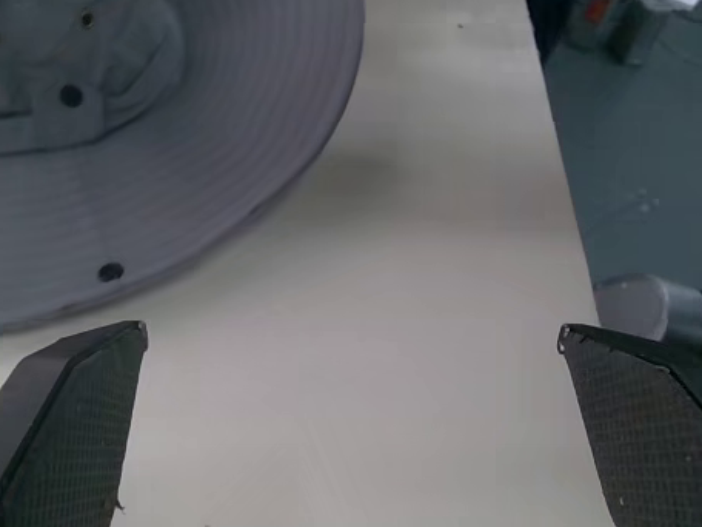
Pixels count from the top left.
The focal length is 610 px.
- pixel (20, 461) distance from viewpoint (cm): 5.7
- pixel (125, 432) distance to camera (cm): 8.6
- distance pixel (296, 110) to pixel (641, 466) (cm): 22.4
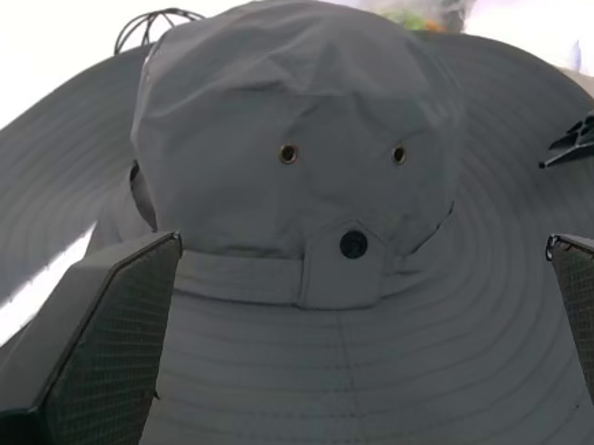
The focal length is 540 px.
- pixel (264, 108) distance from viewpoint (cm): 16.4
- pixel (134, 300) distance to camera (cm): 8.1
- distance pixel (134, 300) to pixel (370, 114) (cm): 10.9
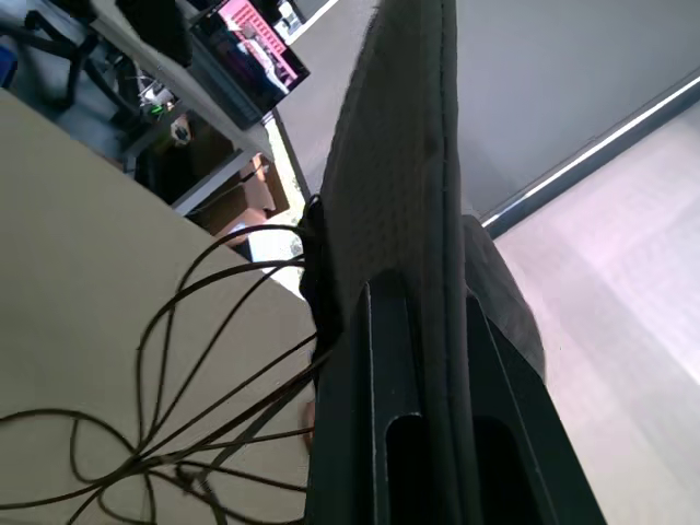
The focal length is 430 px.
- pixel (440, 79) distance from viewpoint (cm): 7.6
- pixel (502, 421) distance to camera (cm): 6.2
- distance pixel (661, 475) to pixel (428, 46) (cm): 79.8
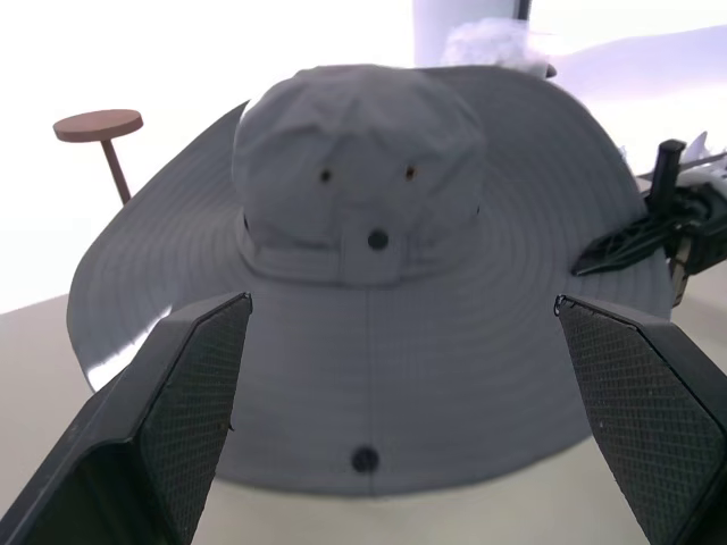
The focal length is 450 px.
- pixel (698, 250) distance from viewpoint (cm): 27.0
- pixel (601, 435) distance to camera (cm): 8.7
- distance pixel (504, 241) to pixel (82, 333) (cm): 19.0
